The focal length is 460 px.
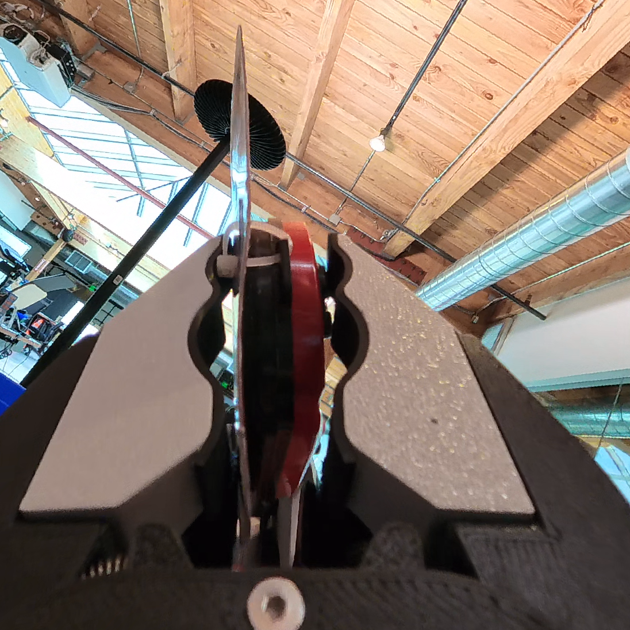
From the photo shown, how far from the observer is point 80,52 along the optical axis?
4.32m

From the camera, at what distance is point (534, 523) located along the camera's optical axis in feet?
0.21

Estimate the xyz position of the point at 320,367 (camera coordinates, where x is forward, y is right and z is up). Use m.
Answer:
(0.118, 0.001, -0.013)

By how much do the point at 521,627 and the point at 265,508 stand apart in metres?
0.08

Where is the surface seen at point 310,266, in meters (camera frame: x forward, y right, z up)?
(0.120, -0.002, 0.013)

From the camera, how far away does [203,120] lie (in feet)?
5.70

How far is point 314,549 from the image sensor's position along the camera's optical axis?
0.11m

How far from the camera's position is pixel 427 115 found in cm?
325.6

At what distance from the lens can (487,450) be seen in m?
0.07

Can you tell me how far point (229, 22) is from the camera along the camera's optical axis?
11.238 ft

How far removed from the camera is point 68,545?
58 mm

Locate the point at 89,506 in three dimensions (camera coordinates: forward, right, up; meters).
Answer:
(0.063, -0.031, -0.026)

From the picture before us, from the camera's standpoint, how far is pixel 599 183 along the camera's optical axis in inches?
81.89
